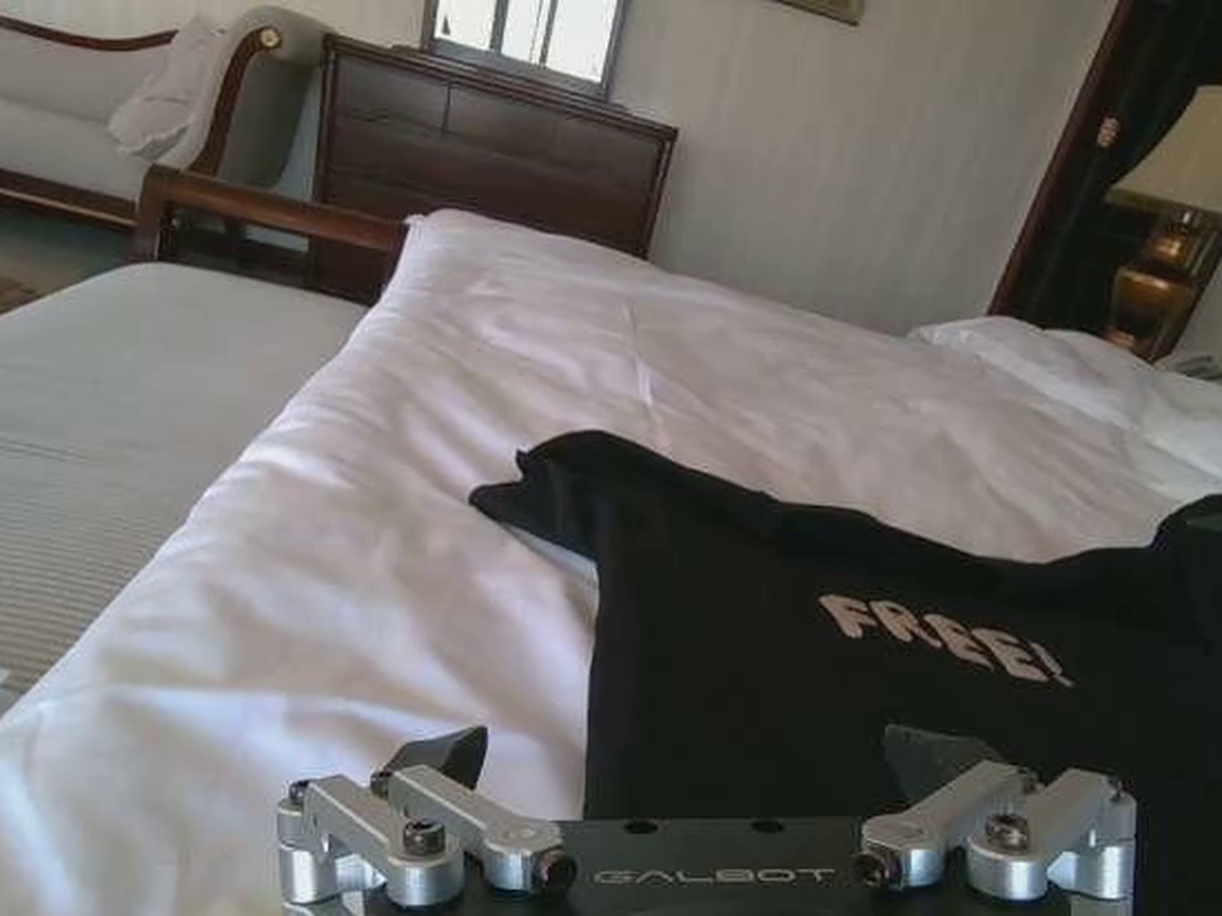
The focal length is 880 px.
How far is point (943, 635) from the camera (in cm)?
55.3
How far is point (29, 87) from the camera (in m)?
2.986
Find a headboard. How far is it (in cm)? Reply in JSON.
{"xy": [426, 131], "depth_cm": 286.4}
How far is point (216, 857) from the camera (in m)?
0.285
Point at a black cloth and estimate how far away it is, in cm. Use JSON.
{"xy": [772, 630], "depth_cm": 48.5}
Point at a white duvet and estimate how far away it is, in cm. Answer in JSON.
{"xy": [333, 615], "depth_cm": 41.3}
